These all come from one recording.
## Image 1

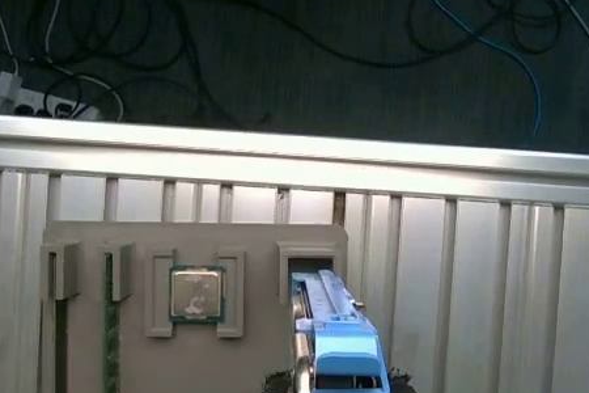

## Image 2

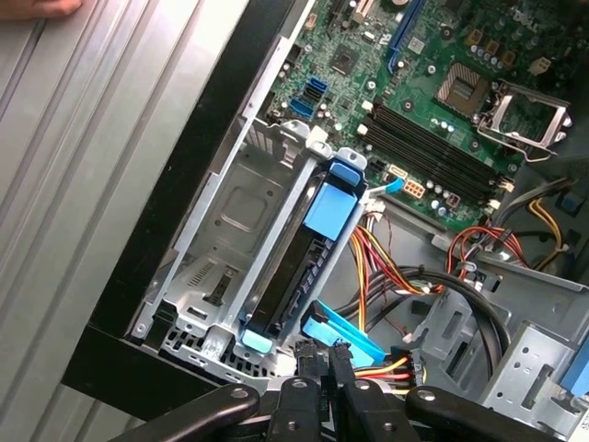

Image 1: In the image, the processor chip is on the left.
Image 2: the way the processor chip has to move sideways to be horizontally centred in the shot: left.
